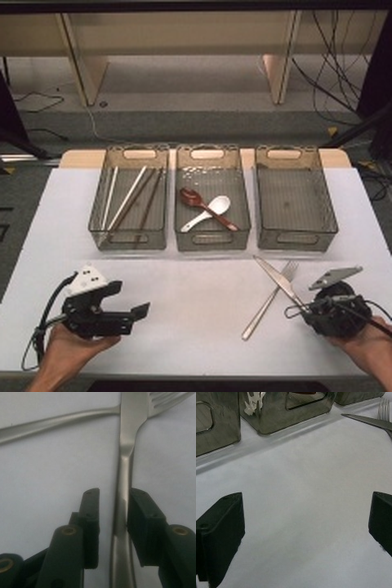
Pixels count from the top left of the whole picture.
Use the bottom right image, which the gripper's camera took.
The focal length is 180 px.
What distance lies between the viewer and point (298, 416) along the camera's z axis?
10.15 inches

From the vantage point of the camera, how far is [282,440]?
245 millimetres

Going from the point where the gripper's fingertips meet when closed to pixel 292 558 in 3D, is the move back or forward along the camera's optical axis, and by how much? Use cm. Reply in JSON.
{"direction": "forward", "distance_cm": 4.3}

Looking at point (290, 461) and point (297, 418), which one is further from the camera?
point (297, 418)

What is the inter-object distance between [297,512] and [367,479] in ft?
0.360

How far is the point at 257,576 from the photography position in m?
0.143

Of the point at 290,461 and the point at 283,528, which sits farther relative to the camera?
the point at 290,461

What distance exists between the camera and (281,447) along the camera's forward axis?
0.774ft

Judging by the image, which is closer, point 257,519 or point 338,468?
point 257,519

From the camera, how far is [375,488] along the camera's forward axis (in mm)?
225

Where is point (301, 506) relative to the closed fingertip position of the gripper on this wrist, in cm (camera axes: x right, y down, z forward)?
(-0.1, 1.0, 7.6)

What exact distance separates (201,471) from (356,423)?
0.848ft

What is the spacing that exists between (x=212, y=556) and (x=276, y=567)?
0.096m

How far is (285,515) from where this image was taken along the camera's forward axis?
0.179m

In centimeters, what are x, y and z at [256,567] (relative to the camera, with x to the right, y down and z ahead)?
(-3.2, 6.5, 14.7)

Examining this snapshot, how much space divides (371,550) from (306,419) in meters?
0.206

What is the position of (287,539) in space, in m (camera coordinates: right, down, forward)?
(-0.006, 0.046, 0.166)

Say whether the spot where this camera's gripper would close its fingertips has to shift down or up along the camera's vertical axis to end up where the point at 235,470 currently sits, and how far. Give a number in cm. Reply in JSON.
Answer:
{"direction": "up", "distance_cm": 3.0}

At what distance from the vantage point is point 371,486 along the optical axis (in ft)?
0.744

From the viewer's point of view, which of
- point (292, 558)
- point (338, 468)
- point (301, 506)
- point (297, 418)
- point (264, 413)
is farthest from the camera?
point (297, 418)

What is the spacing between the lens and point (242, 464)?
0.681 ft

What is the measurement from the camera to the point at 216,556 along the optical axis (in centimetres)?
6.6

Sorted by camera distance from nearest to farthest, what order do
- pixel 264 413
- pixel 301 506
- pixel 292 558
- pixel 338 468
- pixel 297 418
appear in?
pixel 292 558 → pixel 301 506 → pixel 264 413 → pixel 338 468 → pixel 297 418

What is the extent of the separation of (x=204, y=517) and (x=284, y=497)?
12.4 cm

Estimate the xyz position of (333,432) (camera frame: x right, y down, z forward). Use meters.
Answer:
(0.063, -0.091, 0.280)

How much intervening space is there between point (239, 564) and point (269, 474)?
100 millimetres

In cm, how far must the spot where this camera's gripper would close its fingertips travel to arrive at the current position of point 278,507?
7.5
